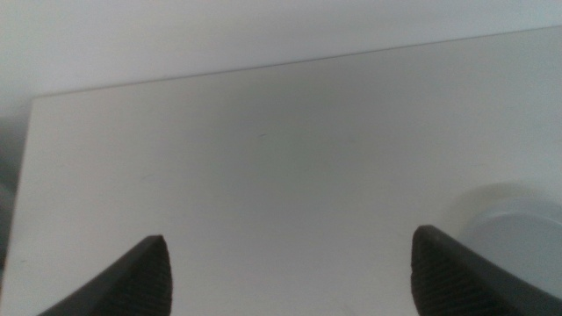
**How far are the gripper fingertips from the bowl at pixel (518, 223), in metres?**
That's about 0.436 m.

